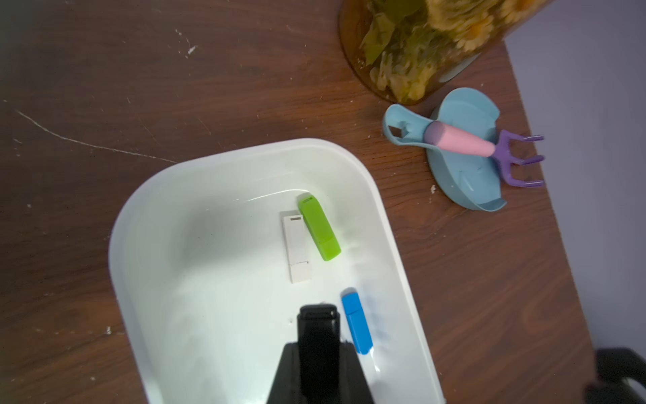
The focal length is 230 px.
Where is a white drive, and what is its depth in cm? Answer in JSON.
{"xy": [296, 247], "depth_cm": 20.0}
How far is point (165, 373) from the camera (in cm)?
11.9
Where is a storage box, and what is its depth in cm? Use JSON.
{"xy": [217, 272], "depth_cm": 18.0}
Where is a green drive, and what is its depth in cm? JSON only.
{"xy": [318, 228], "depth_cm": 20.7}
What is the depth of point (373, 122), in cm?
25.6
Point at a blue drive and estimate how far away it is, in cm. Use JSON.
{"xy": [356, 323], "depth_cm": 21.3}
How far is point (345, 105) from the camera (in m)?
0.246
